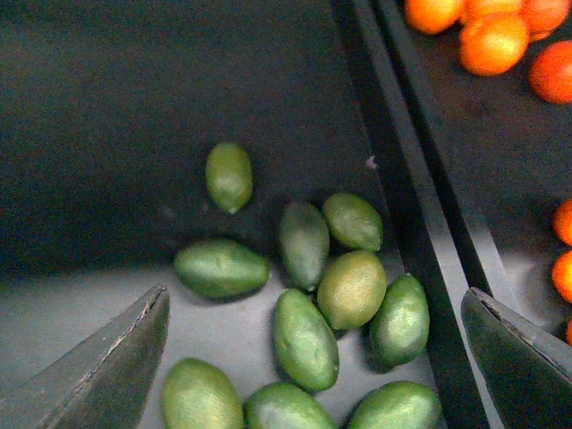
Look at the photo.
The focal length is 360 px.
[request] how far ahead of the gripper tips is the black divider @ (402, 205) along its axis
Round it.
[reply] That'd be 11 inches.
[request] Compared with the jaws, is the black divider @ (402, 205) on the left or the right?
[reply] Right, as far as I can tell.
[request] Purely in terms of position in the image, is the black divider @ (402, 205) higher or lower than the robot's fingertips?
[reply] In the image, the black divider @ (402, 205) appears higher than the robot's fingertips.
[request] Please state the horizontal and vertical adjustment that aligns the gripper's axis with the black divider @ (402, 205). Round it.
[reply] You'd move 5 inches to the right and 5 inches down.
